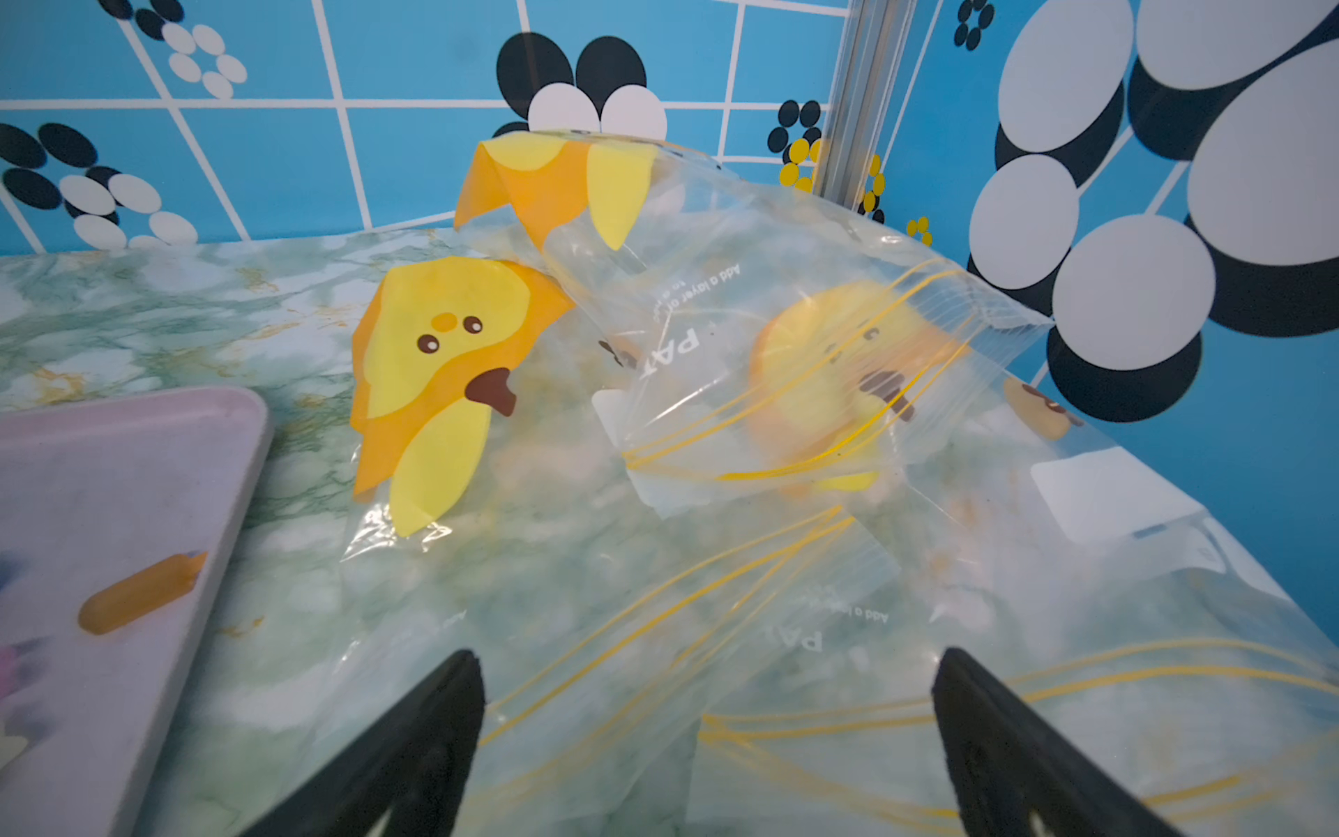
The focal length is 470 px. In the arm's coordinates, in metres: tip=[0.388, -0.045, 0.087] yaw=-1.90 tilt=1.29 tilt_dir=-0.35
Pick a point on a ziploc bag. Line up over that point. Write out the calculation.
Ziploc bag: at (802, 765)
Spot straight below the gripper: (678, 769)
Error right in the picture ≈ 0.039 m
Error up in the picture ≈ 0.002 m
Picture right, in the arm's axes = (cos(yaw), sin(yaw)) = (cos(-1.90), sin(-1.90)) = (-0.323, -0.946)
Picture up, in the arm's axes = (-sin(yaw), cos(yaw)) = (0.946, -0.323)
Move = error right * picture right + error up * picture up = 0.039 * (-0.323, -0.946) + 0.002 * (0.946, -0.323) = (-0.011, -0.038) m
Goal = tip + move = (0.388, -0.045) + (-0.011, -0.038) = (0.377, -0.083) m
Length of the move = sqrt((-0.011)^2 + (-0.038)^2) = 0.040 m
Already lined up (within 0.02 m)? 0.040 >= 0.02, so no
